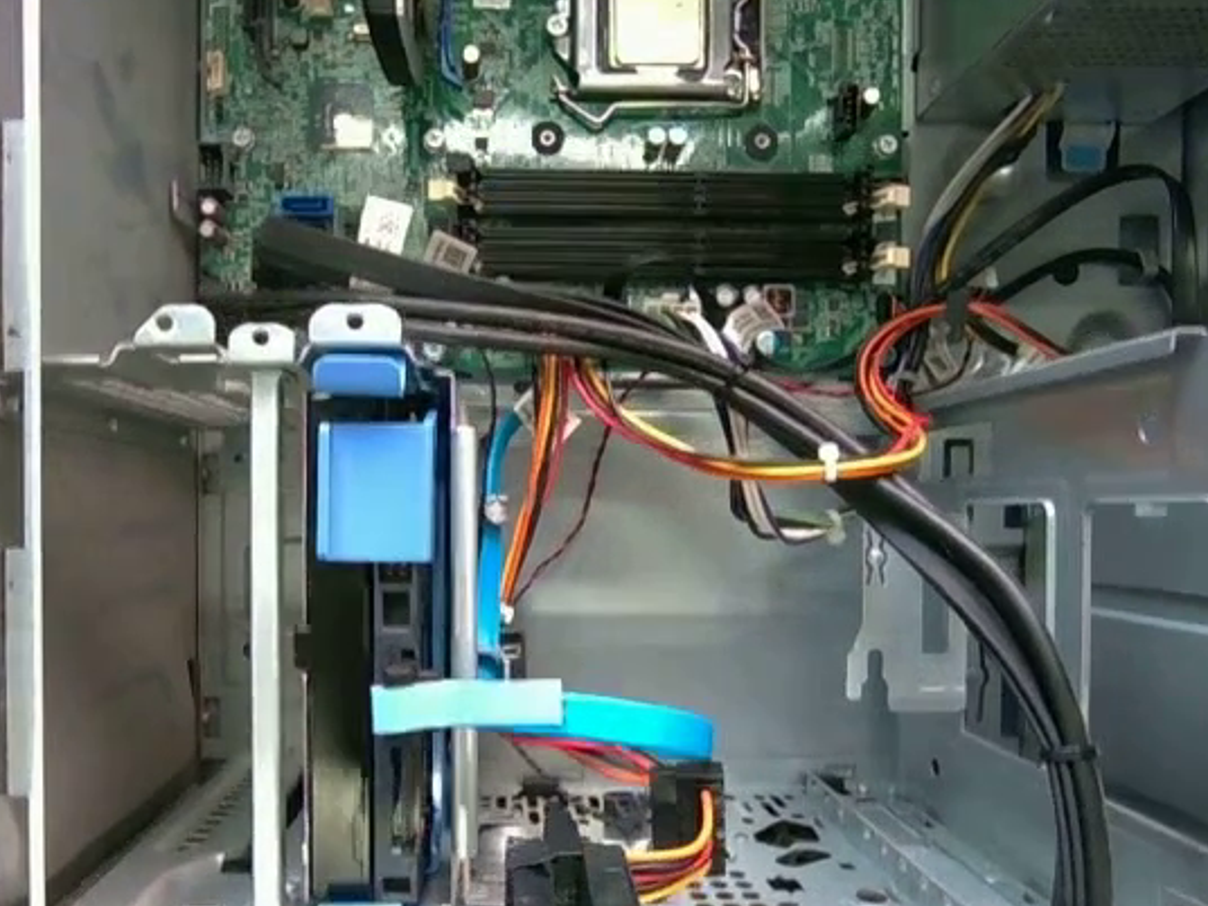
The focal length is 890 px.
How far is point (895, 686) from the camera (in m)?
0.270
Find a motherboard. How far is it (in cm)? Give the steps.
Location: (571, 100)
Endpoints: (201, 173), (900, 173)
Size in the image = 900 - 201 = 699 px
Actual size ~ 24.2 cm
Distance = focal length * actual size / size in the image = 890 * 24.2 / 699 = 30.8 cm
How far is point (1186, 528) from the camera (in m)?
0.181
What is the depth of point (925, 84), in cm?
31.2
